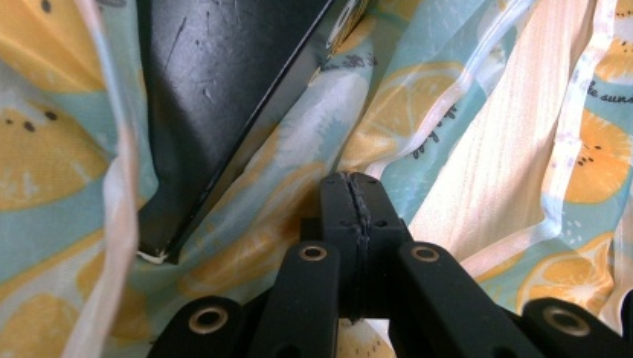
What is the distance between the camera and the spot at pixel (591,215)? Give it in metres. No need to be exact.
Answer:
0.12 m
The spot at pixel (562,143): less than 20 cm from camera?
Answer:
Yes
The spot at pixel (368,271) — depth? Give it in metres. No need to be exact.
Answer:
0.08 m
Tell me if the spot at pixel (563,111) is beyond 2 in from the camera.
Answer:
Yes
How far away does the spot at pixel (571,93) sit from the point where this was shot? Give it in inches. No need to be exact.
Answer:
5 in
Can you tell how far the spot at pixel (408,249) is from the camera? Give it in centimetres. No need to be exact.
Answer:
7 cm
